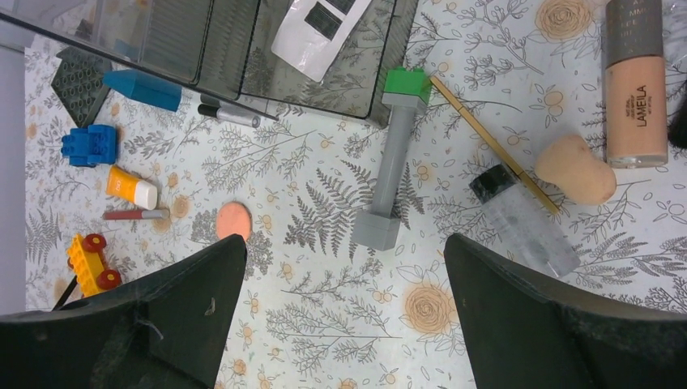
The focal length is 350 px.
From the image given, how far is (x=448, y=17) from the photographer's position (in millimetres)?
311

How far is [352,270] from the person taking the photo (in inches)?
13.59

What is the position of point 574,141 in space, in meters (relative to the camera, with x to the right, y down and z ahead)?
(0.158, -0.040, 0.241)

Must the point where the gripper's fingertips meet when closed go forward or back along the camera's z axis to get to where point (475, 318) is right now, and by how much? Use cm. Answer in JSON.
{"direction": "back", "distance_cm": 3.4}

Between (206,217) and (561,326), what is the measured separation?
42.4cm

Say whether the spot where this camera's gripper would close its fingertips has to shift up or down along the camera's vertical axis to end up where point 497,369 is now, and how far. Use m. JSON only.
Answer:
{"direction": "down", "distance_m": 0.031}

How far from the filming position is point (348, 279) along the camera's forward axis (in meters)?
0.347

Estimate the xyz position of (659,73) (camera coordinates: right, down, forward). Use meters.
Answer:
(0.202, -0.081, 0.224)

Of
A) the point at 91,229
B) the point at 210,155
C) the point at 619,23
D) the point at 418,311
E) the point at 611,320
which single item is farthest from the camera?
the point at 91,229

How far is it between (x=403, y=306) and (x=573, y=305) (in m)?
0.262

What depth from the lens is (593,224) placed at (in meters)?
0.260

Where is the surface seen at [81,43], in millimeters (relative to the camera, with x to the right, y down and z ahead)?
(-162, -95, 212)

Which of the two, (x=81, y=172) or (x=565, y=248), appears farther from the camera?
(x=81, y=172)

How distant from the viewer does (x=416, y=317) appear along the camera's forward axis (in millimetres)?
316

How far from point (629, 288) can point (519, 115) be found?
0.494 ft

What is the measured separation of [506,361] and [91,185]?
2.093ft

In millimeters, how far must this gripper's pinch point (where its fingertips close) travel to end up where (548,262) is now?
172

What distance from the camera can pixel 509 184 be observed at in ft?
0.850

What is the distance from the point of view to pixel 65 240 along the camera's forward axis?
574 millimetres

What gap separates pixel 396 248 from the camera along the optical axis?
12.85 inches

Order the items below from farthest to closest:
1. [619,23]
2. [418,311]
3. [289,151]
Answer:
[289,151], [418,311], [619,23]

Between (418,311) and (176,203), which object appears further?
(176,203)

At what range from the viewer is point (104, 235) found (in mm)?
528

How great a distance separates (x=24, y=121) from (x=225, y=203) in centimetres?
57.8

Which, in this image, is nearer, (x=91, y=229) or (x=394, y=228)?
(x=394, y=228)

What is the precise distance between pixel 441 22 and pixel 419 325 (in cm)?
27.4

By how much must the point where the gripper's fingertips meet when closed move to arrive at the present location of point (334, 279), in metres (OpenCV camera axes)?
(-0.011, 0.064, 0.204)
